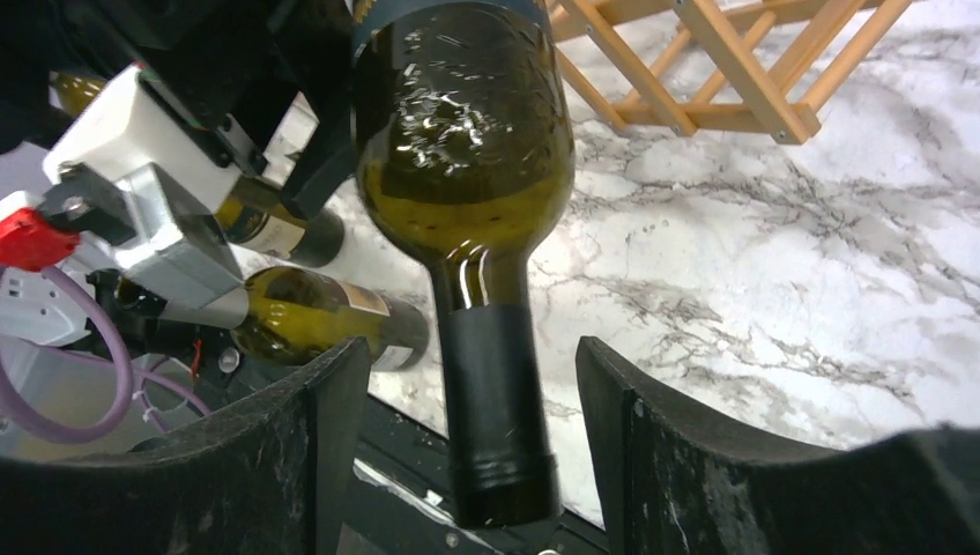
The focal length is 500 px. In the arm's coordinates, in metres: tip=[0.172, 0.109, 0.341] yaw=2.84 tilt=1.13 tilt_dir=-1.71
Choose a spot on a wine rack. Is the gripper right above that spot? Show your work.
Wine rack: at (726, 31)
Spot straight below the gripper: (475, 344)
Error right in the picture ≈ 0.098 m
Error up in the picture ≈ 0.172 m
Picture right, in the arm's axes = (cos(yaw), sin(yaw)) = (cos(2.84), sin(2.84)) = (-0.955, 0.297)
Picture up, in the arm's axes = (-sin(yaw), cos(yaw)) = (-0.297, -0.955)
Move = error right × picture right + error up × picture up = 0.098 × (-0.955, 0.297) + 0.172 × (-0.297, -0.955) = (-0.145, -0.135) m
New position = tip + move = (0.172, 0.109) + (-0.145, -0.135) = (0.027, -0.026) m
Distance to move = √((-0.145)² + (-0.135)²) = 0.198 m
Lined up (within 0.02 m)? 0.198 ≥ 0.02, so no
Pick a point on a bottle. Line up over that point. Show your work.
Bottle: at (294, 311)
Spot straight below the gripper: (475, 344)
Error right in the picture ≈ -0.190 m
Error up in the picture ≈ 0.046 m
Picture right, in the arm's axes = (cos(yaw), sin(yaw)) = (cos(2.84), sin(2.84)) = (-0.955, 0.297)
Picture up, in the arm's axes = (-sin(yaw), cos(yaw)) = (-0.297, -0.955)
Move = error right × picture right + error up × picture up = -0.190 × (-0.955, 0.297) + 0.046 × (-0.297, -0.955) = (0.168, -0.100) m
New position = tip + move = (0.172, 0.109) + (0.168, -0.100) = (0.340, 0.009) m
Distance to move = √(0.168² + (-0.100)²) = 0.196 m
Lined up before the move (within 0.02 m)? 0.196 ≥ 0.02, so no
